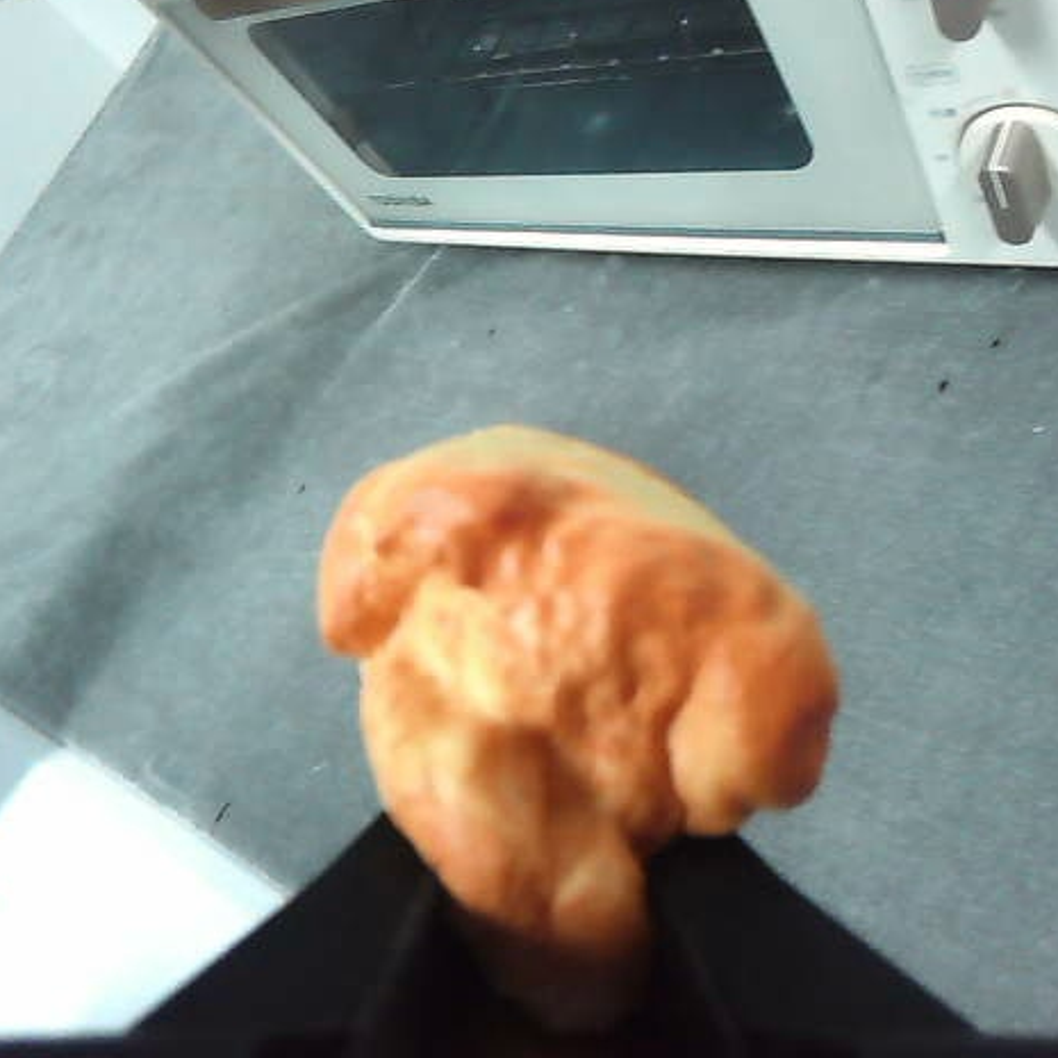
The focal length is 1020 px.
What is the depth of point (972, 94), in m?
0.28
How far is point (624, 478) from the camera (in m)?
0.10
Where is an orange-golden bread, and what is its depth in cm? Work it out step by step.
Location: (558, 683)
Edges: (334, 516), (704, 836)
Span in the image = sqrt((704 - 334)^2 + (836 - 516)^2) = 489 px
Real span ≈ 4.3 cm
Distance from the camera = focal length * real span / span in the image = 1020 * 4.3 / 489 = 9.0 cm
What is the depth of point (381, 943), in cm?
7.6
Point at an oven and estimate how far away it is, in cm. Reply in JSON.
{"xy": [706, 83], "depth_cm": 33.6}
